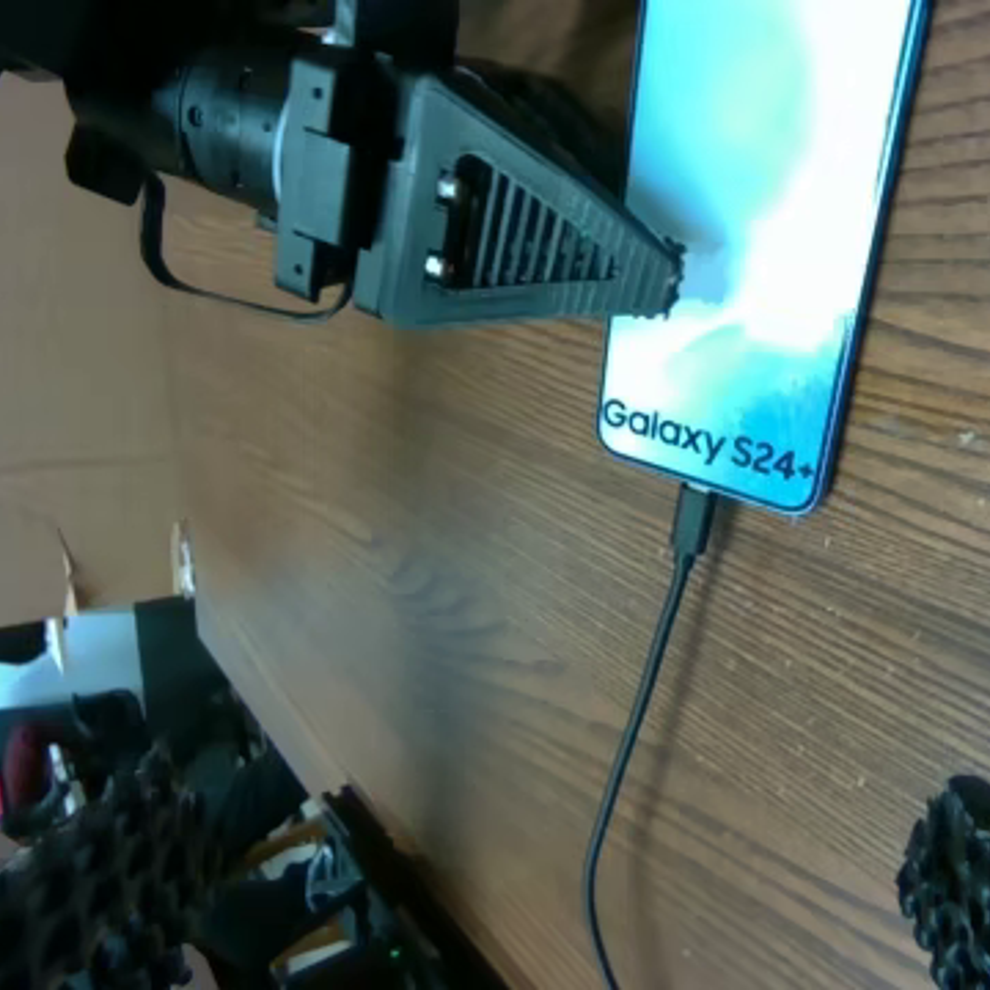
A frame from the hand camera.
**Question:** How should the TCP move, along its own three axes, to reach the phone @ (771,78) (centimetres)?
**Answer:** right: 4.9, up: 7.3 and forward: 18.8

